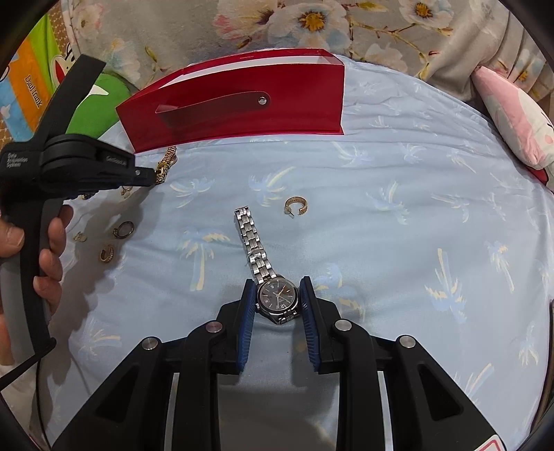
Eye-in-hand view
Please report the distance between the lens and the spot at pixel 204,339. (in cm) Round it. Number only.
7
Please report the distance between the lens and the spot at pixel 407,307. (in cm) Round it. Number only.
11
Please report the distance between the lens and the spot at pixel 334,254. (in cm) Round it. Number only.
14
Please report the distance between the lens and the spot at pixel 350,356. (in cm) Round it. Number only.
6
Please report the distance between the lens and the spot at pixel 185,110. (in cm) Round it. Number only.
20
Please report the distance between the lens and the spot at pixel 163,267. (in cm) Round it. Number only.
14
